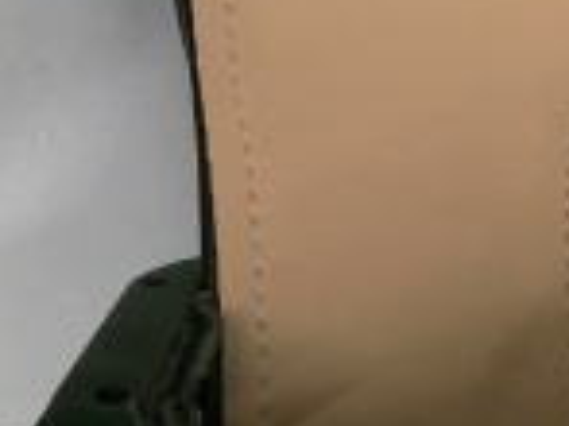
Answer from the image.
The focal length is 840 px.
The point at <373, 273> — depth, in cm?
8.7 cm, roughly.

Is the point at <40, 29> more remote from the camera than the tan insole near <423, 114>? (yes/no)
Yes.

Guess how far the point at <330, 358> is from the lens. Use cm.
Depth: 8.6 cm.

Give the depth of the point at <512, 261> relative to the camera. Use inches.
3.4 in, roughly.

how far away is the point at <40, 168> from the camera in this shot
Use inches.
Close to 5.2 in.

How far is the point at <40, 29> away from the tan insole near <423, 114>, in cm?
Best guess: 6.8 cm.

